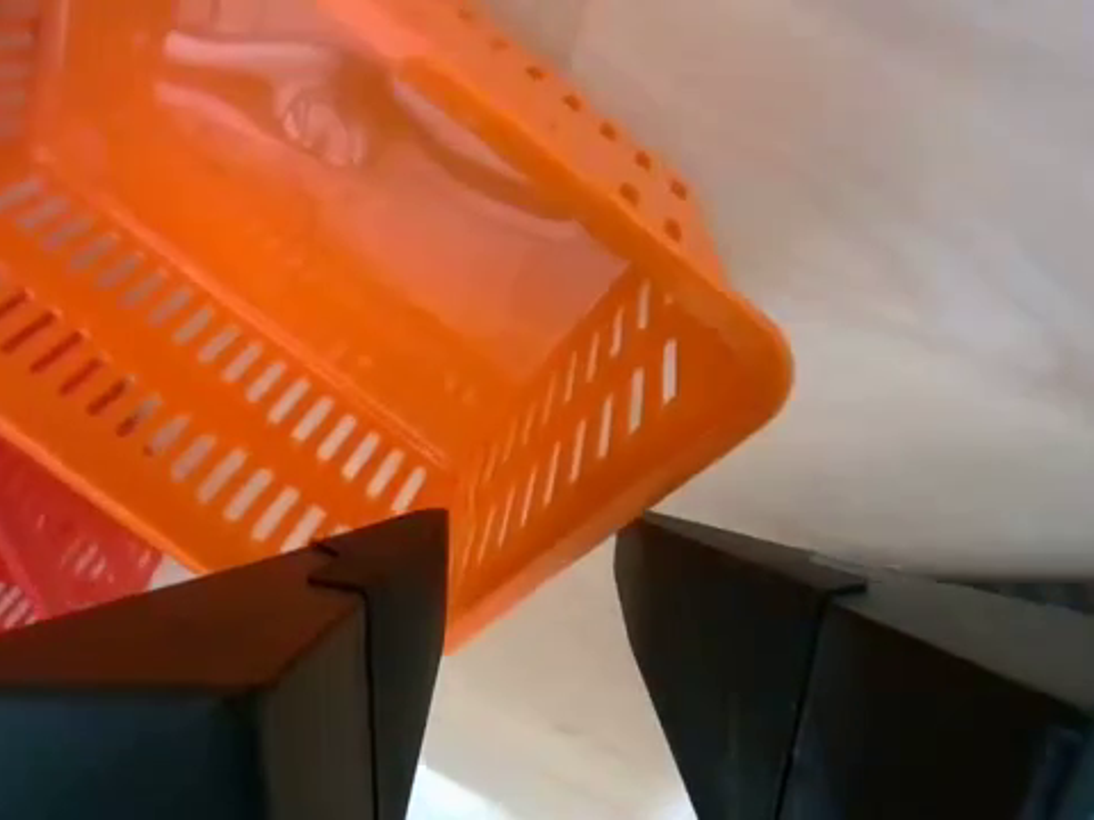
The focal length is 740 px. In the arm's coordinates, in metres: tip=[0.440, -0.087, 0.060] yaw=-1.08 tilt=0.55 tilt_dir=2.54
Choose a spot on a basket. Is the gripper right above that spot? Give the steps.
Basket: at (258, 240)
Spot straight below the gripper: (556, 516)
Offset right in the image ~ -0.094 m
Offset up in the image ~ 0.014 m
Image right, in the arm's axes = (cos(yaw), sin(yaw)) = (cos(-1.08), sin(-1.08)) = (0.471, -0.882)
Image up, in the arm's axes = (-sin(yaw), cos(yaw)) = (0.882, 0.471)
Move = offset right * image right + offset up * image up = -0.094 * (0.471, -0.882) + 0.014 * (0.882, 0.471) = (-0.032, 0.090) m
New position = tip + move = (0.440, -0.087) + (-0.032, 0.090) = (0.408, 0.003) m
Distance to move = sqrt((-0.032)**2 + 0.090**2) = 0.096 m
Lined up (within 0.02 m)? 0.096 >= 0.02, so no
